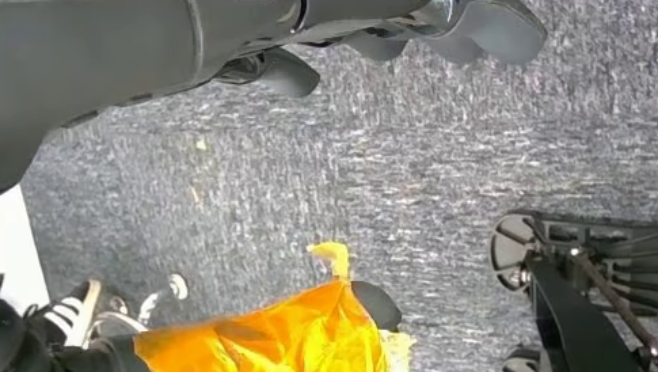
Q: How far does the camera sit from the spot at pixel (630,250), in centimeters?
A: Somewhere near 54.9 centimeters.
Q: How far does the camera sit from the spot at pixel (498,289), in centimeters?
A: Somewhere near 66.6 centimeters.
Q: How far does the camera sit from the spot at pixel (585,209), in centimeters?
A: Somewhere near 58.2 centimeters.
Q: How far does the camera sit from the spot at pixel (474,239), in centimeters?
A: Somewhere near 66.8 centimeters.
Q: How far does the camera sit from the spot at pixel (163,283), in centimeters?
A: Somewhere near 103.5 centimeters.
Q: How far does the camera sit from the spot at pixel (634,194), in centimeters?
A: Somewhere near 55.0 centimeters.
